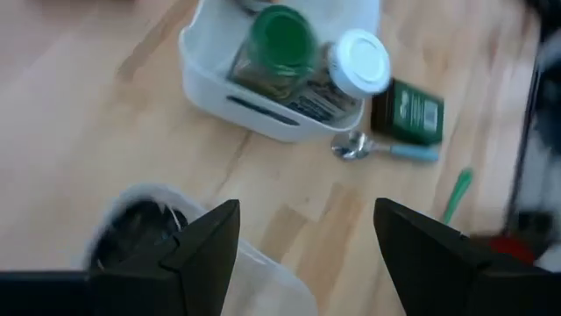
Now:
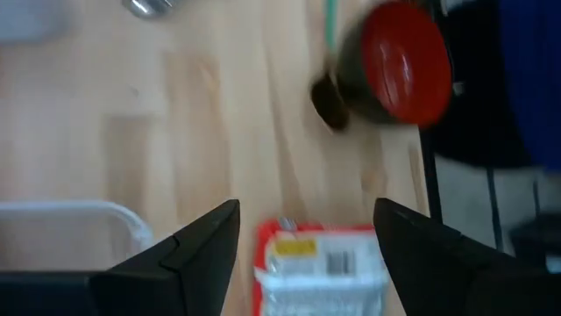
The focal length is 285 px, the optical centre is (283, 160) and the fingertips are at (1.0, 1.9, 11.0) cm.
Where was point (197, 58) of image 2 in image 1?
[354, 196]
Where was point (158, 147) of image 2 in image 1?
[299, 241]
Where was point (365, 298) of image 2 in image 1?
out of view
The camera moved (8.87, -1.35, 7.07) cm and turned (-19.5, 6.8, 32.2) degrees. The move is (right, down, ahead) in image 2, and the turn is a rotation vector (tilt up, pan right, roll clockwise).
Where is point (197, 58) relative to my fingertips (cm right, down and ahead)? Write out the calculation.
In image 1: (354, 196)
Lens distortion: small
Corrected for the turn = (354, 196) rotated by (19.5, -6.8, -32.2) degrees = (303, 68)
Parallax in x = 303 − 197 = 106 px
Pixels from centre = 303 − 283 = 20 px
Depth = (focal length × move right − pixels from centre × move ahead) ÷ parallax = (285 × 8.87 − 20 × 7.07) ÷ 106 = (2527.95 − 141.4) ÷ 106 = 2386.55 ÷ 106 = 22.5 cm
Right of the camera = (x − centre x) × depth ÷ focal length = (197 − 283) × 22.5 ÷ 285 = -6.8 cm
Down from the camera = (y − centre y) × depth ÷ focal length = (58 − 160) × 22.5 ÷ 285 = -8.1 cm
Offset = (right, down, depth) − fingertips = (-6.8, -8.1, 22.5) − (1.0, 1.9, 11.0) = (-7.8, -10.0, 11.5) cm
Between the fingers? no
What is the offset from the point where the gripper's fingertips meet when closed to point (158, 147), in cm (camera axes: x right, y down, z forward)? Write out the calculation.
In image 1: (299, 241)
Lens distortion: small
Corrected for the turn = (299, 241) rotated by (19.5, -6.8, -32.2) degrees = (280, 136)
Parallax in x = 280 − 158 = 122 px
Pixels from centre = 280 − 283 = -3 px
Depth = (focal length × move right − pixels from centre × move ahead) ÷ parallax = (285 × 8.87 − (-3) × 7.07) ÷ 122 = (2527.95 − (-21.21)) ÷ 122 = 2549.16 ÷ 122 = 20.9 cm
Right of the camera = (x − centre x) × depth ÷ focal length = (158 − 283) × 20.9 ÷ 285 = -9.2 cm
Down from the camera = (y − centre y) × depth ÷ focal length = (147 − 160) × 20.9 ÷ 285 = -1.0 cm
Offset = (right, down, depth) − fingertips = (-9.2, -1.0, 20.9) − (1.0, 1.9, 11.0) = (-10.2, -2.9, 9.9) cm
Between the fingers? no
